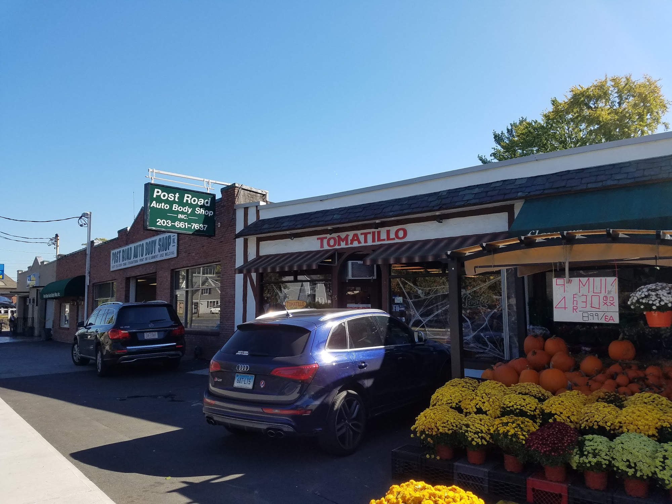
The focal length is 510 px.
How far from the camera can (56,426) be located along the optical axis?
7.41 metres

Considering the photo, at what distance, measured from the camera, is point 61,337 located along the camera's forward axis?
28.3 m

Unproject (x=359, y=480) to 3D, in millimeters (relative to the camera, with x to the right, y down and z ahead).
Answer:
(230, 2247, 5016)

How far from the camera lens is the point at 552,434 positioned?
406 centimetres

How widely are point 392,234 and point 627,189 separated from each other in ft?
15.2

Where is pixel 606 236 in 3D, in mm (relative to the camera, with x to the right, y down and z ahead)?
(2651, -156, 4984)

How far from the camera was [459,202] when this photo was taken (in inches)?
386

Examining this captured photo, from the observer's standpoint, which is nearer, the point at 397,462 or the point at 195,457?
the point at 397,462

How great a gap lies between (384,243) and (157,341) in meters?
5.93

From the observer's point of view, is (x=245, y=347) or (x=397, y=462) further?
(x=245, y=347)

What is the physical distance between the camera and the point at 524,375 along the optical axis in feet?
19.3

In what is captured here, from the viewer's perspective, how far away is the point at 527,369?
19.9ft

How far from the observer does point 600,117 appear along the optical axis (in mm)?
27844

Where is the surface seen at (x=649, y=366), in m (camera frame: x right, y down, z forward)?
(3.52, 1.28, 5.72)

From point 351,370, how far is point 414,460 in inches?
58.3

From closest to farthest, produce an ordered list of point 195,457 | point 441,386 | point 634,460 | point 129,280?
point 634,460 < point 195,457 < point 441,386 < point 129,280

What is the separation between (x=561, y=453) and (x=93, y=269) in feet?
81.9

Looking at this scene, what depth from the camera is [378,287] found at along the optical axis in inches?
480

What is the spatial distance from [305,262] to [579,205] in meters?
5.92

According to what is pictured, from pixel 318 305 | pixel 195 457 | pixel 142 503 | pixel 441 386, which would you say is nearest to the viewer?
pixel 142 503

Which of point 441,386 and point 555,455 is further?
point 441,386

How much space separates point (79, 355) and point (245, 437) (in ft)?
31.9

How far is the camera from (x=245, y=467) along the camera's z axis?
5.49 m
